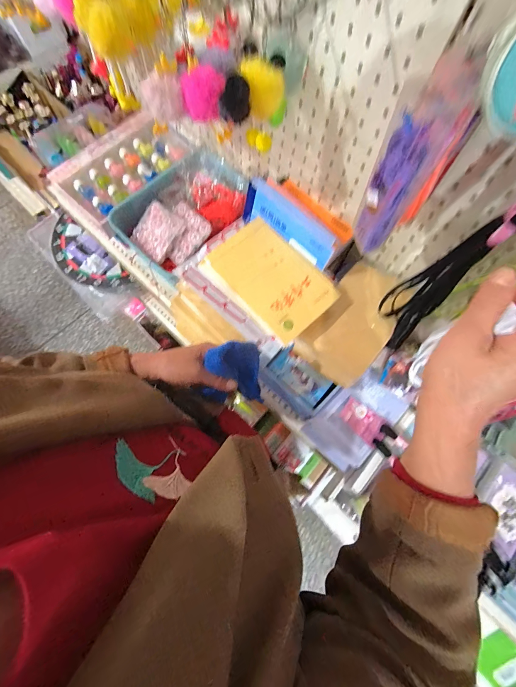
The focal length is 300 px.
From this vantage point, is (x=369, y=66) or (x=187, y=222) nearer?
(x=369, y=66)

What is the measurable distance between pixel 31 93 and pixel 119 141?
10.66 inches

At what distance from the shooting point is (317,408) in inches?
19.35

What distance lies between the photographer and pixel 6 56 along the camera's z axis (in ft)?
2.187

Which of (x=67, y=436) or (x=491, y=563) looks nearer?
(x=67, y=436)

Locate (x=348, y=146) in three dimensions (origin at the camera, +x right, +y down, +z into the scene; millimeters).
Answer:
(128, -279, 418)

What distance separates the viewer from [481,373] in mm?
202

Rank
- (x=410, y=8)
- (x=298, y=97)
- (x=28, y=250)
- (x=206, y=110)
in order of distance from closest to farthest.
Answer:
(x=410, y=8)
(x=206, y=110)
(x=298, y=97)
(x=28, y=250)

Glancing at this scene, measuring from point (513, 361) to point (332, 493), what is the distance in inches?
15.21

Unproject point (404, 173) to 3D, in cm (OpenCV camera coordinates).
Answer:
(12.7, -14.7, 25.6)

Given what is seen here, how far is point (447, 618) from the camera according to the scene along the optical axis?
213 mm

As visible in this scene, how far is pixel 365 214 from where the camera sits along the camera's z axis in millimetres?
302

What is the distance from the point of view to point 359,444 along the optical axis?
47.8cm

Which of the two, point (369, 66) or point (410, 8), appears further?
point (369, 66)

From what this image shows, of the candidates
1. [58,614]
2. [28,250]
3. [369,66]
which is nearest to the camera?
[58,614]

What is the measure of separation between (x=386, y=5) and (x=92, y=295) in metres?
0.842

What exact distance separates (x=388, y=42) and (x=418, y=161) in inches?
6.87

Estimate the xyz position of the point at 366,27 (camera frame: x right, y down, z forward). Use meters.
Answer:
(0.113, -0.332, 0.311)

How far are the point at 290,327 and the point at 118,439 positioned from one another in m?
0.288

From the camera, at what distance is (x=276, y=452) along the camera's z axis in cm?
63.9

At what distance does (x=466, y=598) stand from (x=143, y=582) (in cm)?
23.3

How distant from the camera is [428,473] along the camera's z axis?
0.762 ft

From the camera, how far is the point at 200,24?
36.8 centimetres
